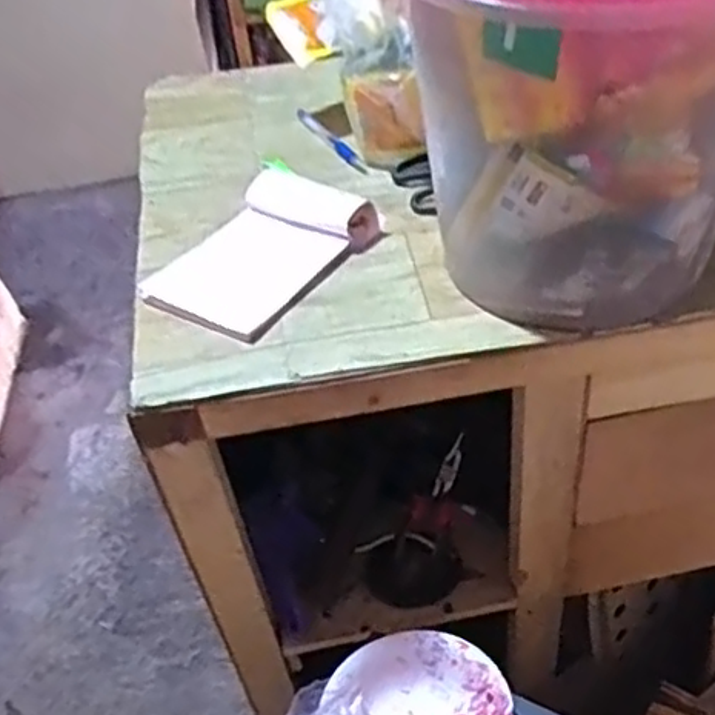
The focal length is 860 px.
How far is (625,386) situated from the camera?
0.664m

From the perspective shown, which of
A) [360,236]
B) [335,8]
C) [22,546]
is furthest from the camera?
[22,546]

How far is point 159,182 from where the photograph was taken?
836 millimetres

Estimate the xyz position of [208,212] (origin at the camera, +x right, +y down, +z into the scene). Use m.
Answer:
(-0.129, -0.123, 0.822)

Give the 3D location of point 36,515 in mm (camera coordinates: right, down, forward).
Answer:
(-650, 331, 1821)

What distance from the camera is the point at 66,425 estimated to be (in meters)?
2.102

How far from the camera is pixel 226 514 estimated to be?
0.689m

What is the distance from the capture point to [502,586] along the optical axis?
0.853 metres

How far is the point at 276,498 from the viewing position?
81.5 cm

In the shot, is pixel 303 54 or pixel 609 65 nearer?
pixel 609 65

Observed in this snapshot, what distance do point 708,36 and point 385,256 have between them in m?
0.300

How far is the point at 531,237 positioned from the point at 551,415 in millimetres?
152

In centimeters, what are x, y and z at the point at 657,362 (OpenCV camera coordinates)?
(23.2, 0.3, 65.1)

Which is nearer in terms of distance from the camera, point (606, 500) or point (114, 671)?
point (606, 500)

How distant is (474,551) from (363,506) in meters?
0.129

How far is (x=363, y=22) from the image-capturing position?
77.8 cm

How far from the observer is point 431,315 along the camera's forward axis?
0.661 meters

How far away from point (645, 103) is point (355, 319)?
256mm

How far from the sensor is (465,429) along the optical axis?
2.842 ft

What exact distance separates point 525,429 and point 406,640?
0.208 meters

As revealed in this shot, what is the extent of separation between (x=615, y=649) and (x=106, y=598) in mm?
1031

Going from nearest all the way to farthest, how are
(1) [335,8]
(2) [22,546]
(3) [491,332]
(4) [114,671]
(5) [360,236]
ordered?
(3) [491,332], (5) [360,236], (1) [335,8], (4) [114,671], (2) [22,546]

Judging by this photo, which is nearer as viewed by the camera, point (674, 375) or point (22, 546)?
point (674, 375)
